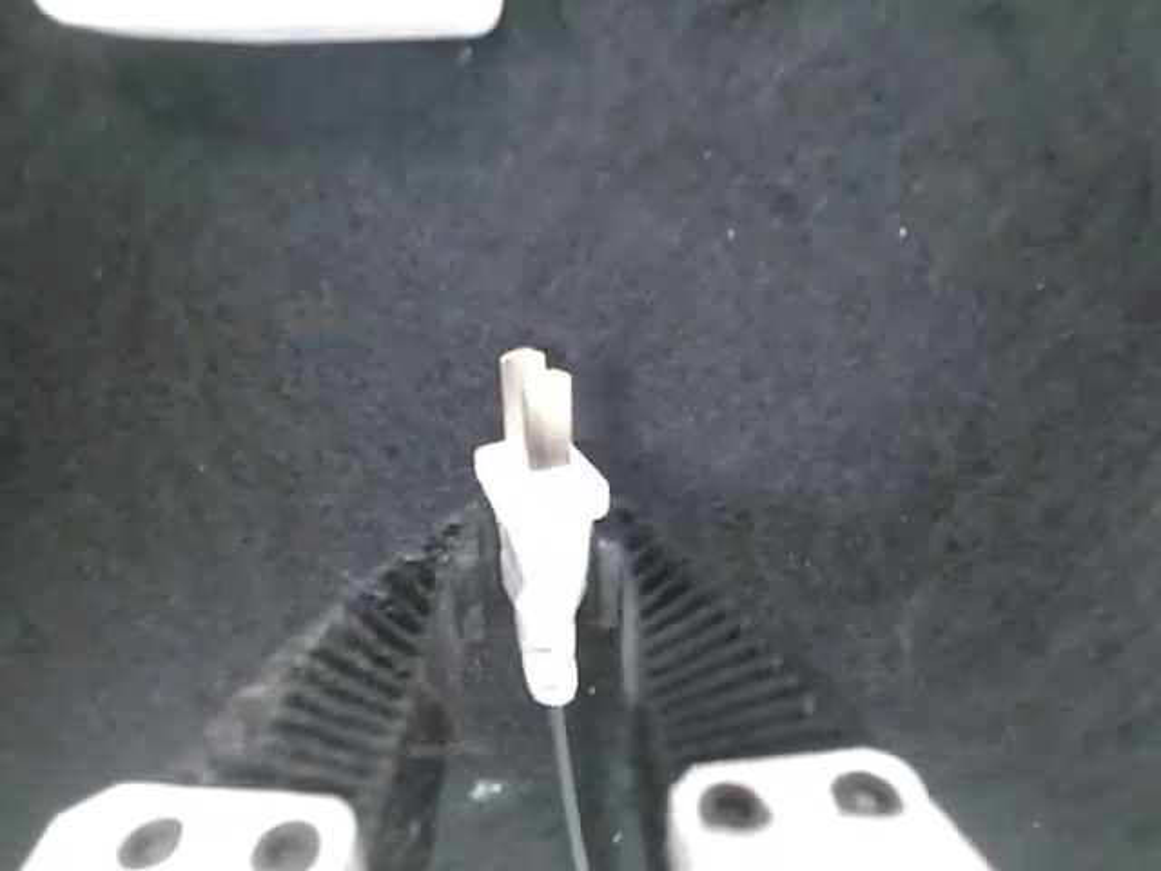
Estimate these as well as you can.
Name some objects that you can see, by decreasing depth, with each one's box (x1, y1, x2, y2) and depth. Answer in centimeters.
white plastic object: [668, 749, 989, 871], 7.5 cm
white plastic object: [24, 782, 365, 871], 7.1 cm

